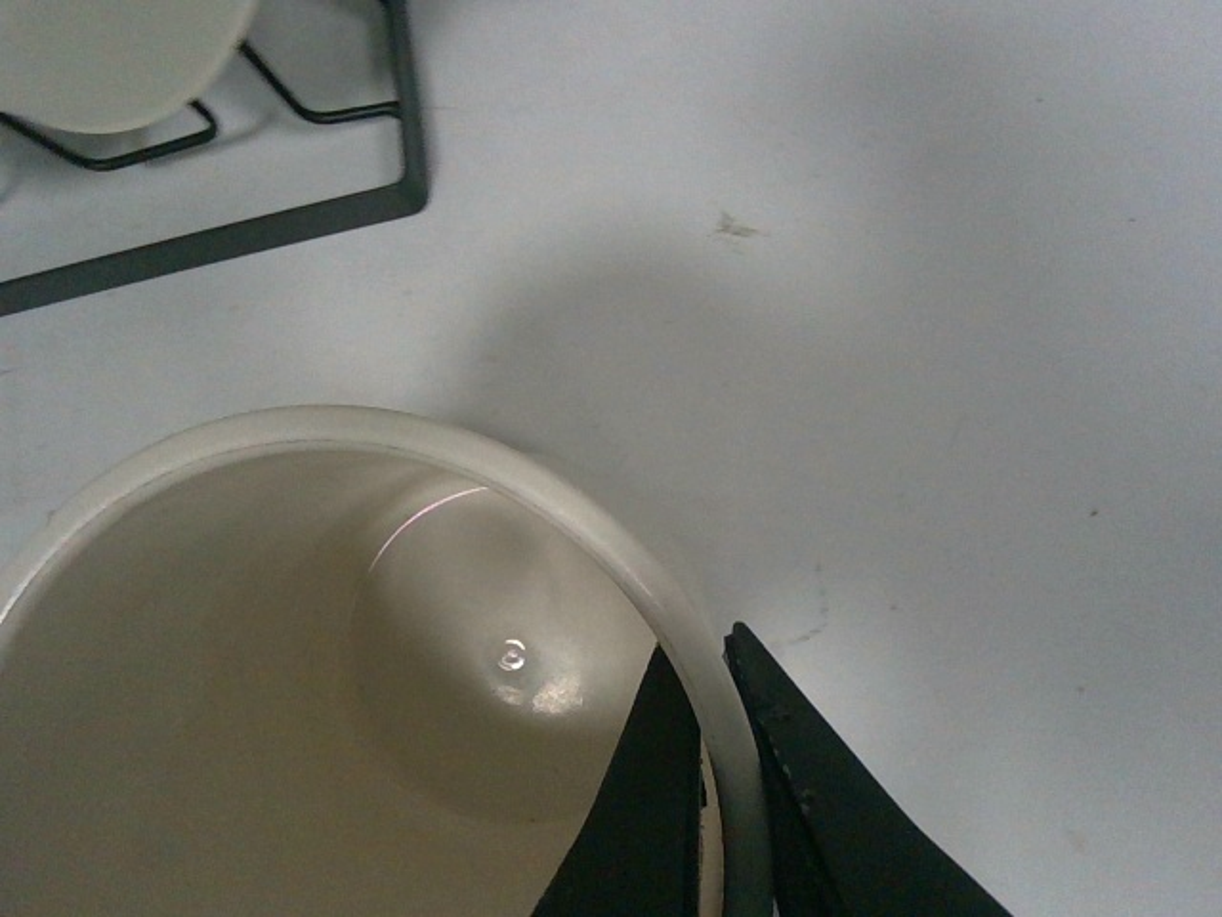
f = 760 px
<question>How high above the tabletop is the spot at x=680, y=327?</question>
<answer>0.0 centimetres.</answer>
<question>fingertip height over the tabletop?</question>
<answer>7.5 centimetres.</answer>
